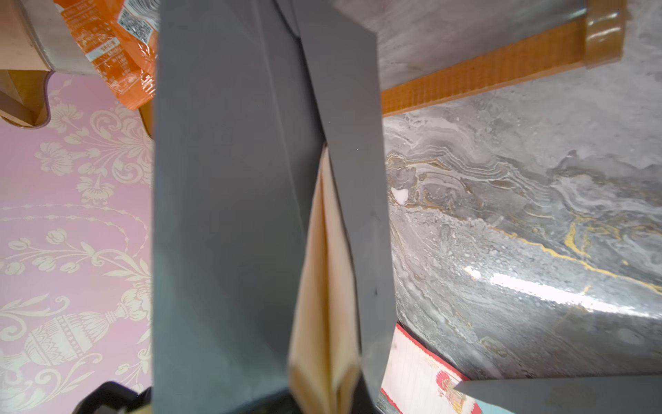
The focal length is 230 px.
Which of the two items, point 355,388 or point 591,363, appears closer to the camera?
point 355,388

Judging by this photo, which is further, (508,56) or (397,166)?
(397,166)

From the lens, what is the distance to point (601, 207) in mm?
141

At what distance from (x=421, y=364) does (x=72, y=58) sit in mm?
455

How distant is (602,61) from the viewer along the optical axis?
10.6 centimetres

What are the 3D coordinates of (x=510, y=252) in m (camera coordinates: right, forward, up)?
(0.143, 0.185, -0.037)

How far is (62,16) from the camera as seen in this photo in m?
0.16

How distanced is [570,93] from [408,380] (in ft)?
1.17

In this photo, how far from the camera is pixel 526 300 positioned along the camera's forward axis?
0.614ft

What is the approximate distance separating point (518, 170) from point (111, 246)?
626mm

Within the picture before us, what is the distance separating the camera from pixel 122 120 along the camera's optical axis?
437 millimetres

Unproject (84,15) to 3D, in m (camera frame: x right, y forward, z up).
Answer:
(-0.170, 0.159, 0.120)

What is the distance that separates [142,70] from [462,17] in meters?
0.23

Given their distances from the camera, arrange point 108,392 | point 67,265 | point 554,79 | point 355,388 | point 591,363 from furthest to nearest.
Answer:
point 67,265 > point 591,363 > point 554,79 > point 108,392 > point 355,388

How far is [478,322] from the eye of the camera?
0.23 m

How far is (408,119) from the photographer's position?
0.22 metres

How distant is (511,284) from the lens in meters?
0.19

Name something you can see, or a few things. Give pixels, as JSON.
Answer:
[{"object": "folded cream letter paper", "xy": [326, 304]}]
